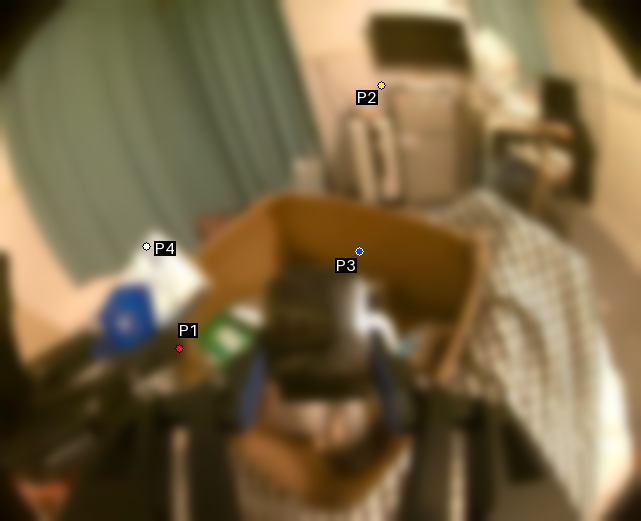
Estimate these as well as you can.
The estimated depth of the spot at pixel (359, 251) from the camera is 28.8 cm.
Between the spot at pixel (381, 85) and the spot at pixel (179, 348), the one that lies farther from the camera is the spot at pixel (381, 85).
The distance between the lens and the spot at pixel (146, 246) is 12.7 cm.
